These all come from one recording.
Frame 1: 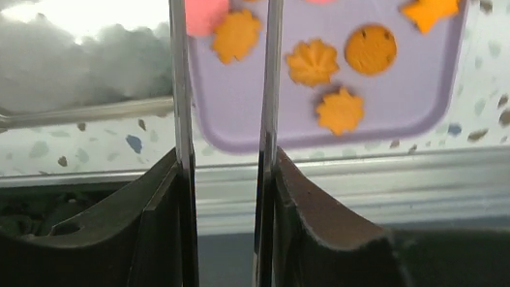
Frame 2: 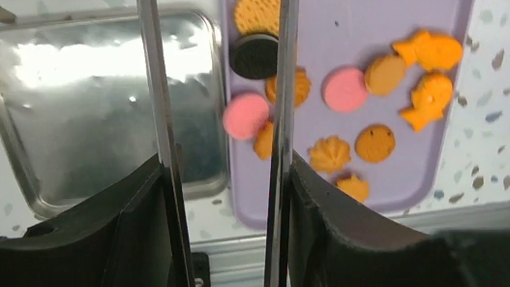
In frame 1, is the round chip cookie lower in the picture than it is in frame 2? no
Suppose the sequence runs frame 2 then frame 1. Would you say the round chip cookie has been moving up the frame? yes
